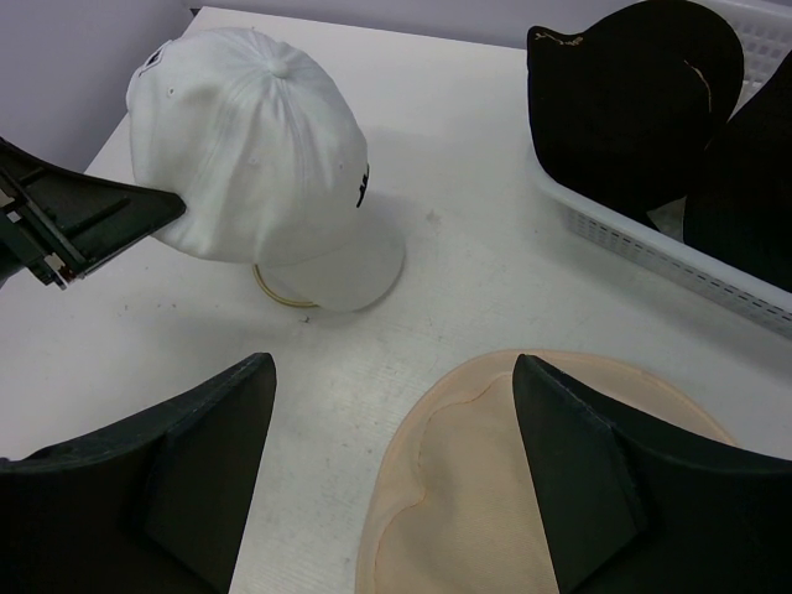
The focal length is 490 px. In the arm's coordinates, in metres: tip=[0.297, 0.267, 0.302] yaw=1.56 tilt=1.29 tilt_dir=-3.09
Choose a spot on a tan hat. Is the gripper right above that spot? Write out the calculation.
Tan hat: pixel (454, 520)
Where the gripper would land: (426, 410)
Gap right in the picture ≈ 0.014 m
Gap up in the picture ≈ -0.047 m
Picture right, in the arm's axes = (cos(yaw), sin(yaw)) = (cos(1.56), sin(1.56)) = (0.011, 1.000)
Picture up, in the arm's axes = (-sin(yaw), cos(yaw)) = (-1.000, 0.011)
Move = gap right · picture right + gap up · picture up = 0.014 · (0.011, 1.000) + (-0.047) · (-1.000, 0.011) = (0.047, 0.013) m
Goal = tip + move = (0.297, 0.267) + (0.047, 0.013) = (0.344, 0.280) m
Length of the move = √(0.047² + 0.013²) = 0.049 m
Lined up (within 0.02 m)? 0.049 ≥ 0.02, so no
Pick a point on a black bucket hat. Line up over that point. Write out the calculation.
Black bucket hat: pixel (631, 95)
Where the gripper would land: (426, 410)
Gap right in the picture ≈ 0.150 m
Gap up in the picture ≈ 0.237 m
Picture right, in the arm's axes = (cos(yaw), sin(yaw)) = (cos(1.56), sin(1.56)) = (0.011, 1.000)
Picture up, in the arm's axes = (-sin(yaw), cos(yaw)) = (-1.000, 0.011)
Move = gap right · picture right + gap up · picture up = 0.150 · (0.011, 1.000) + 0.237 · (-1.000, 0.011) = (-0.235, 0.153) m
Goal = tip + move = (0.297, 0.267) + (-0.235, 0.153) = (0.062, 0.420) m
Length of the move = √((-0.235)² + 0.153²) = 0.280 m
Lined up already (within 0.02 m)? 0.280 ≥ 0.02, so no
